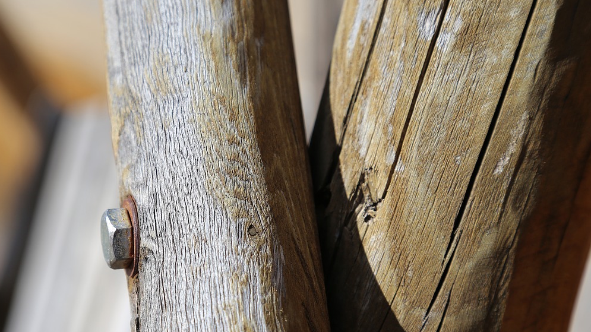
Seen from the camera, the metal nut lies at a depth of 29.5 cm.
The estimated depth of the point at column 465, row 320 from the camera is 31.2 cm.
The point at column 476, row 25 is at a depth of 30.0 cm.
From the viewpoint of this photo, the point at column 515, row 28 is 29.7 cm away.
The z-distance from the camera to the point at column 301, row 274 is 29.3 cm.
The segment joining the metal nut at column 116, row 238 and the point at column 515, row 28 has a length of 14.2 cm.
